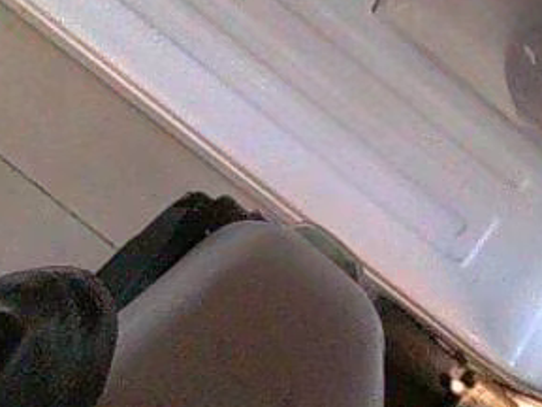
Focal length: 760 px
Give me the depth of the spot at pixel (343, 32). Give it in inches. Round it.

Approx. 17 inches.

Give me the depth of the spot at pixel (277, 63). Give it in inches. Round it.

Approx. 17 inches.

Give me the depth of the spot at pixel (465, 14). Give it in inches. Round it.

Approx. 16 inches.

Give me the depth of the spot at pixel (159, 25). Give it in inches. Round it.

Approx. 17 inches.

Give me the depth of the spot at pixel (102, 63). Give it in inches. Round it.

Approx. 18 inches.

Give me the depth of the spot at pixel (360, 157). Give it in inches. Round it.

Approx. 17 inches.

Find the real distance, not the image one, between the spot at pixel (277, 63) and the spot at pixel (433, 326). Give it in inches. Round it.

Approx. 7 inches.

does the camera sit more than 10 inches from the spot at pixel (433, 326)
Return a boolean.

True

